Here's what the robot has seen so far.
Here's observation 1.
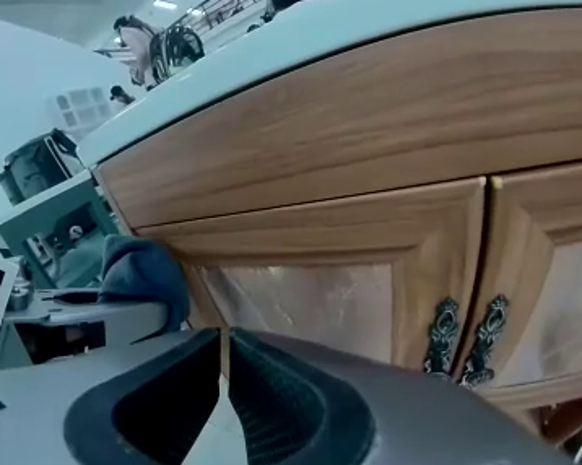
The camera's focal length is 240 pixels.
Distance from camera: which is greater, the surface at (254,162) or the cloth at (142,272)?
the cloth at (142,272)

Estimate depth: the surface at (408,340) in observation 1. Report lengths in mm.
roughly 190 millimetres

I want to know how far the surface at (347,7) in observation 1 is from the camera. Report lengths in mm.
roughly 86 millimetres

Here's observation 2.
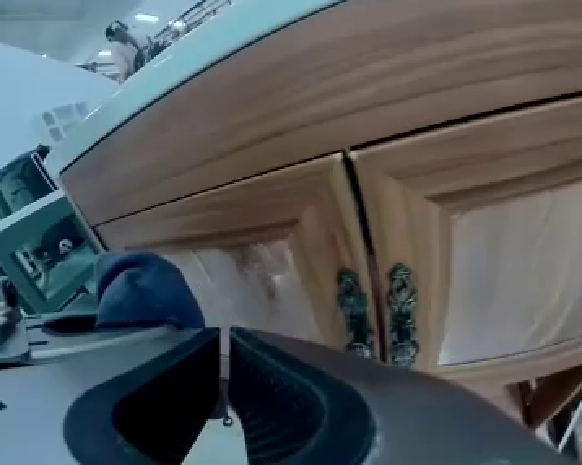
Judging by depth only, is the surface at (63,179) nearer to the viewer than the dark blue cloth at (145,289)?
no

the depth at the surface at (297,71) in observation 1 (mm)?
roughly 106 millimetres

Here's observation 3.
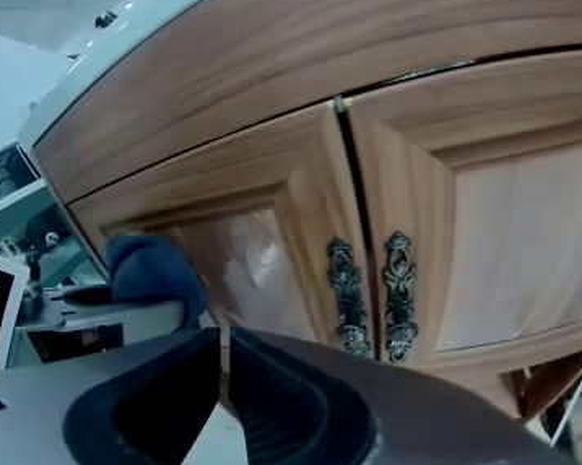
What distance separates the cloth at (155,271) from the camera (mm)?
roughly 172 millimetres

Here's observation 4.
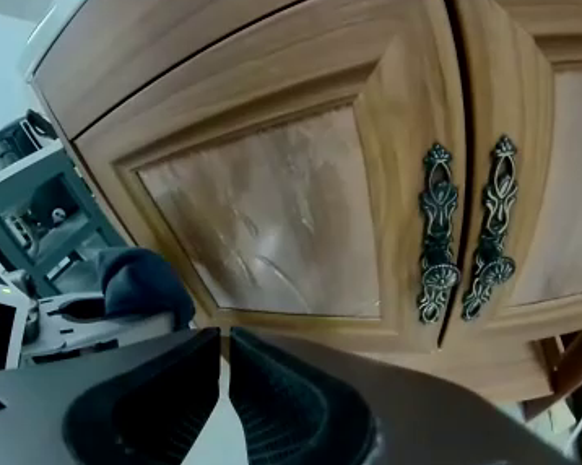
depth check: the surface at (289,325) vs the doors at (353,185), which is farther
the surface at (289,325)

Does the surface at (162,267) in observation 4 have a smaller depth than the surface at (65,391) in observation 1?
no

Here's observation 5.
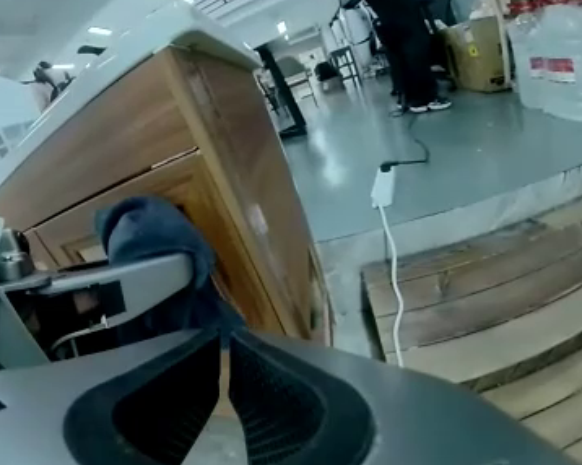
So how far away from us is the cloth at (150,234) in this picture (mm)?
roughly 150 millimetres

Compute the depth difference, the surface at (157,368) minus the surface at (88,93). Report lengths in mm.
roughly -65 millimetres

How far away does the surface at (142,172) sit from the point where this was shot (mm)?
roughly 167 millimetres

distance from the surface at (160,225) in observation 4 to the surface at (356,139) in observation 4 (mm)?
roughly 175 millimetres

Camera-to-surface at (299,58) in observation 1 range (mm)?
roughly 103 millimetres

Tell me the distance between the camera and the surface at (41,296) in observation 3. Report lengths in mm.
roughly 105 millimetres

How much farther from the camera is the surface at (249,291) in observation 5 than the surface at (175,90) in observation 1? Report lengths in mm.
108 millimetres

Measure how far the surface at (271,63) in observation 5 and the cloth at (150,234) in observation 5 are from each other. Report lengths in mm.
roughly 2054 millimetres

